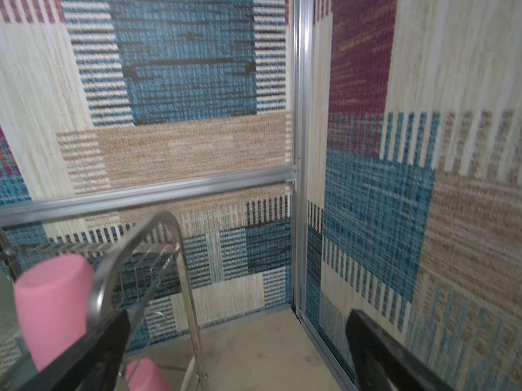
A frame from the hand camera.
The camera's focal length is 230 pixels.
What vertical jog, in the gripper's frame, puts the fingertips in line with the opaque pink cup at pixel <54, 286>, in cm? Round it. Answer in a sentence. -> For the arm to point straight at the opaque pink cup at pixel <54, 286>, its up/down shift in the end effector's frame is 7 cm down.
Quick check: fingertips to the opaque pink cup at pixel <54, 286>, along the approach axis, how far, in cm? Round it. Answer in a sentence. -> Along the gripper's pointing direction, the opaque pink cup at pixel <54, 286> lies ahead of the fingertips by 9 cm.
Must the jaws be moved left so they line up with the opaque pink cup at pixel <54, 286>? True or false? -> true
